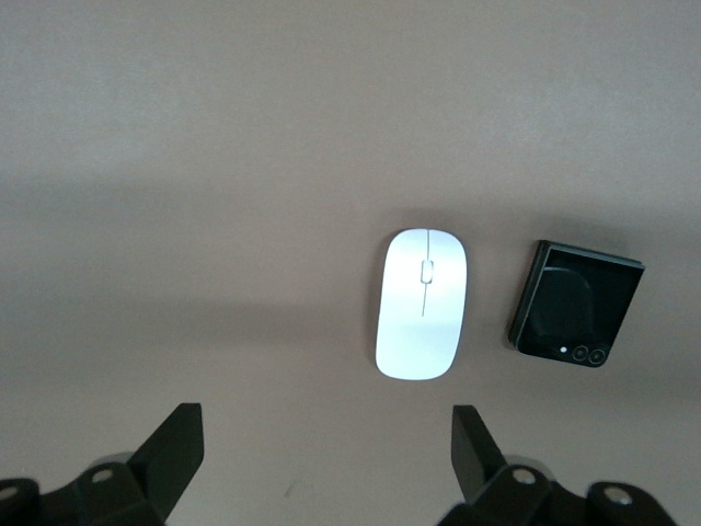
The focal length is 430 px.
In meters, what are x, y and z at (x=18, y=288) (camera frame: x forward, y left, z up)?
(0.298, 0.238, -0.015)

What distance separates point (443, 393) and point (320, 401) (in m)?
0.09

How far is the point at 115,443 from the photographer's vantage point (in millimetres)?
329

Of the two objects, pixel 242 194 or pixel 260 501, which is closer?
pixel 242 194

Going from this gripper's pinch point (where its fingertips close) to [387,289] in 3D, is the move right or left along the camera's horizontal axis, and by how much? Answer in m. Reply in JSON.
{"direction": "right", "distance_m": 0.032}

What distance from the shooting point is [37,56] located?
0.860 feet

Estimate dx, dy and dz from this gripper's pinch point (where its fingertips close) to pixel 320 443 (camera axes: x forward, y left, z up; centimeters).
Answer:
(16.9, 1.6, -7.6)

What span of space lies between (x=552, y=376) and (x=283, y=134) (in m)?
0.27

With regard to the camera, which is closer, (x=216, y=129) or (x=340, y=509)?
(x=216, y=129)

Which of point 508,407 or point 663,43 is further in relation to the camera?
point 508,407

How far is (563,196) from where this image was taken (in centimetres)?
29.0

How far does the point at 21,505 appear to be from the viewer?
9.3cm

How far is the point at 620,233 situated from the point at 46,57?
0.40 metres

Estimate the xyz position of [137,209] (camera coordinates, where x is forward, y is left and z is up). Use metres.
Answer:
(0.286, 0.147, 0.039)

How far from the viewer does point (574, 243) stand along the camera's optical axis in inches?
11.75

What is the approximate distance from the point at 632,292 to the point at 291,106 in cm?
26.1

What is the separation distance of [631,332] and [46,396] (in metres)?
0.44

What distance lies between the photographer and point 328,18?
0.855 feet

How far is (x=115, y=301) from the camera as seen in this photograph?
0.30 meters

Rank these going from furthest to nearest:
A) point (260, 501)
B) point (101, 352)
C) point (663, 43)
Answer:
1. point (260, 501)
2. point (101, 352)
3. point (663, 43)

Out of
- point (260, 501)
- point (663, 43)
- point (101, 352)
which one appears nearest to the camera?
point (663, 43)

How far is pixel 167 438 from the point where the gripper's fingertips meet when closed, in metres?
0.06

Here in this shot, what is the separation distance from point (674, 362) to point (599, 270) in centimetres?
11.2

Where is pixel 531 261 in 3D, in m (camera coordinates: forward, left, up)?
(0.301, -0.126, 0.005)

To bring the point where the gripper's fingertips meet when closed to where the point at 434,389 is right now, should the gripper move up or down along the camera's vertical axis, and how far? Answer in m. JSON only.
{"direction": "down", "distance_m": 0.031}

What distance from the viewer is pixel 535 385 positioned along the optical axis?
32.5 centimetres

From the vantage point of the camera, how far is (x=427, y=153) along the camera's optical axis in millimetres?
282
